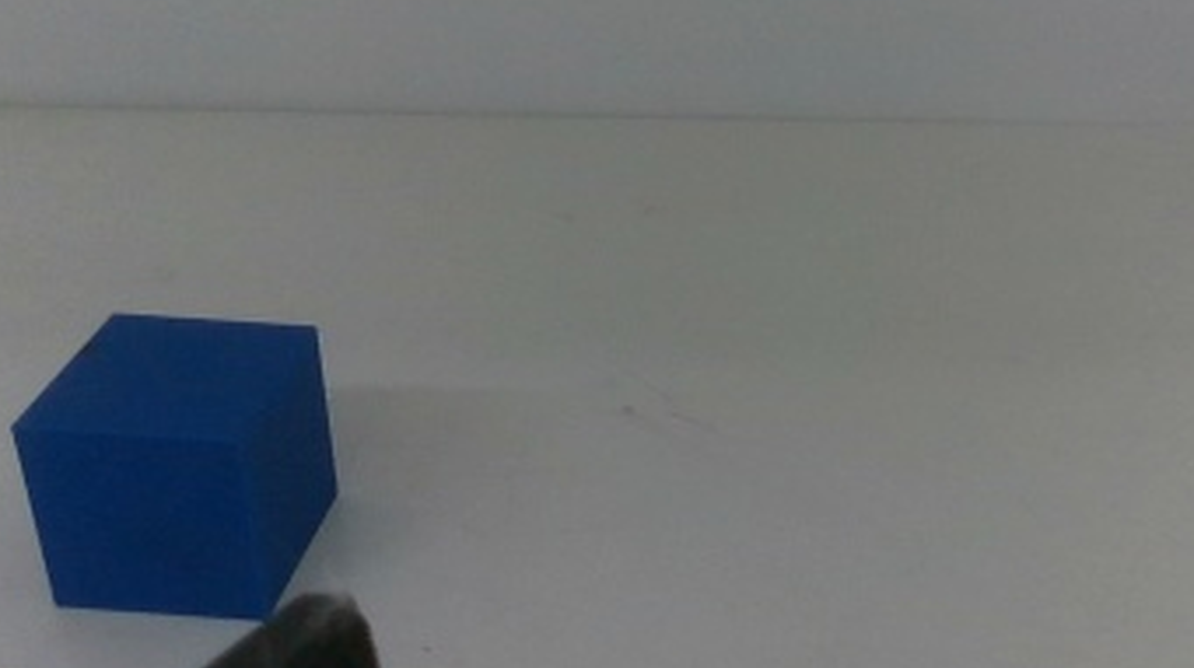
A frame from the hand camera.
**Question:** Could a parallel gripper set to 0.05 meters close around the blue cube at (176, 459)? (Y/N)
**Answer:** N.

